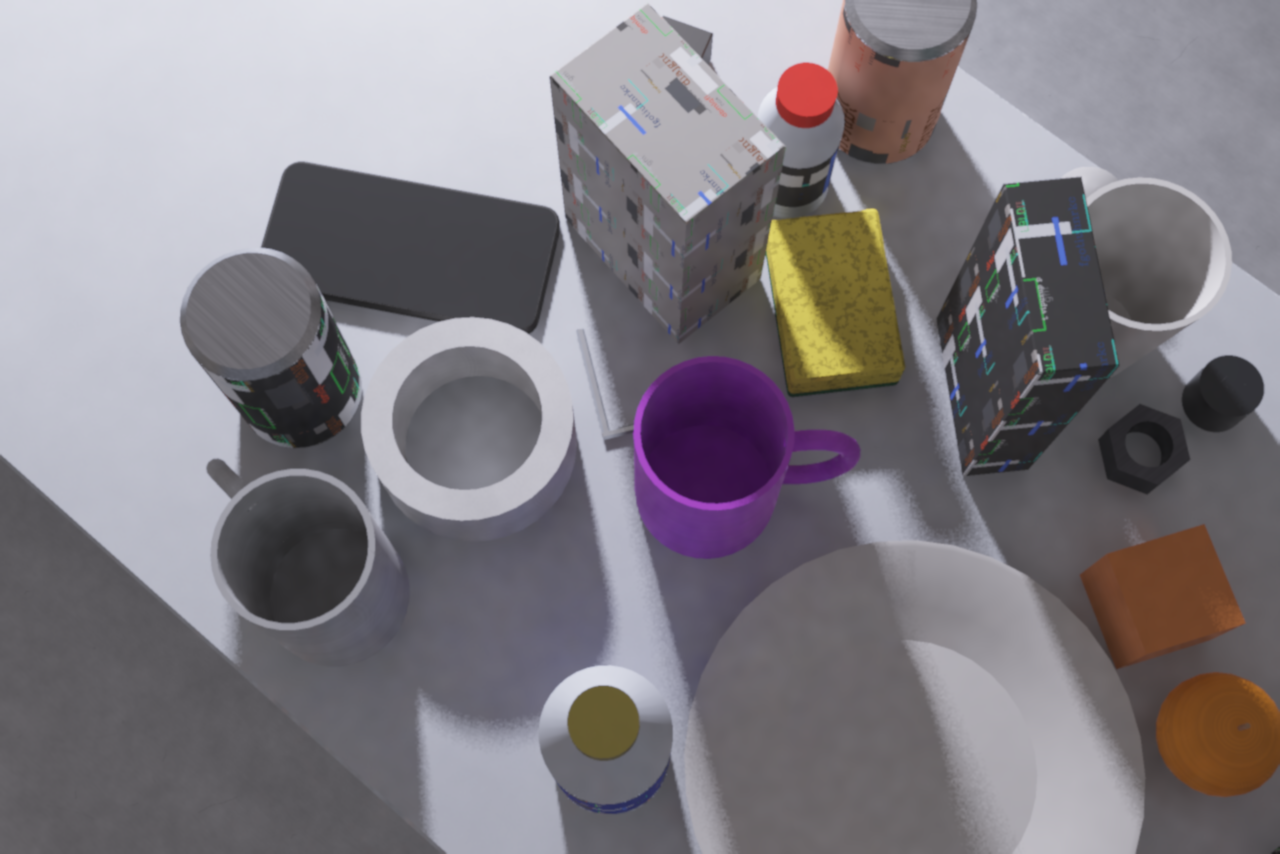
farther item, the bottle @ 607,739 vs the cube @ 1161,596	the cube
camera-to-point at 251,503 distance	743 millimetres
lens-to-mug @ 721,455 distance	846 millimetres
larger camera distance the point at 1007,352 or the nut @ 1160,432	the nut @ 1160,432
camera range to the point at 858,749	802 millimetres
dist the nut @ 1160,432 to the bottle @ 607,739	362 millimetres
